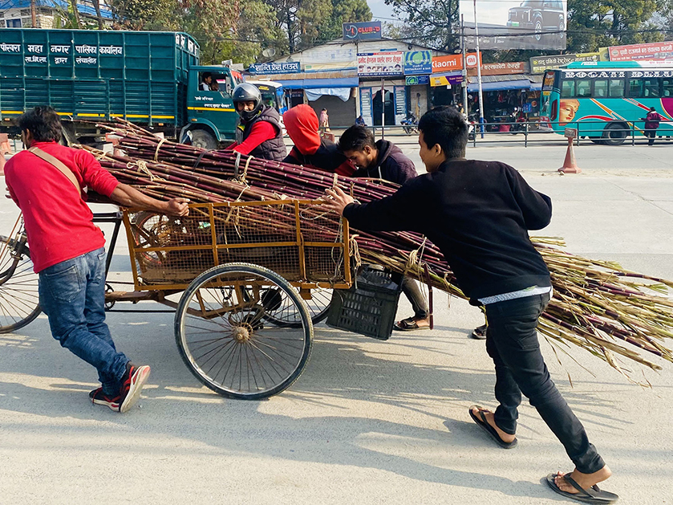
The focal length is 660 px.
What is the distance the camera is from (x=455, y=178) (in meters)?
2.81

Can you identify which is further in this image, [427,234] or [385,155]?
[385,155]

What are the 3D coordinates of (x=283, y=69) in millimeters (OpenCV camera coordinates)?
(-2898, -10016, 36110)

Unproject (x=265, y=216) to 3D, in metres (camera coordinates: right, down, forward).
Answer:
(-0.39, -0.20, 3.66)

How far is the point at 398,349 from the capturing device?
14.7ft

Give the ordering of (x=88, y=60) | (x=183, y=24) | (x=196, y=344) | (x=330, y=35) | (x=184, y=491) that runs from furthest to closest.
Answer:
(x=330, y=35) > (x=183, y=24) > (x=88, y=60) > (x=196, y=344) > (x=184, y=491)

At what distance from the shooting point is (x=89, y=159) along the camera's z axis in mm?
3503

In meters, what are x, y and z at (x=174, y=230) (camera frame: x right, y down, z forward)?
(-0.96, -0.13, 3.89)

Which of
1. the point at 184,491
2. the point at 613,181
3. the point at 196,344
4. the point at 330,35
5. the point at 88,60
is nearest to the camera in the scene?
the point at 184,491

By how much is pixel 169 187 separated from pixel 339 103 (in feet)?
114

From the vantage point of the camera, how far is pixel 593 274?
3722mm

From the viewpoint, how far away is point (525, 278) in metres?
2.79

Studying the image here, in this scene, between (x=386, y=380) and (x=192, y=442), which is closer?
(x=192, y=442)

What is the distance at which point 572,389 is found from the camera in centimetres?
380

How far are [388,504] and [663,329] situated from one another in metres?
1.84

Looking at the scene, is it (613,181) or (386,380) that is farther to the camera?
(613,181)

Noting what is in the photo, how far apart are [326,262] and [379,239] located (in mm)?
342

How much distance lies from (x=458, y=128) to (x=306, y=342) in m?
1.42

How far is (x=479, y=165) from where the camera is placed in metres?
2.84

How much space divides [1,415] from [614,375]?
354 centimetres

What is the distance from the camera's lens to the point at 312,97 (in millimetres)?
36133

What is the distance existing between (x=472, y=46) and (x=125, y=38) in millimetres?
26293

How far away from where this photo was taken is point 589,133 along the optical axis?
24.9 m
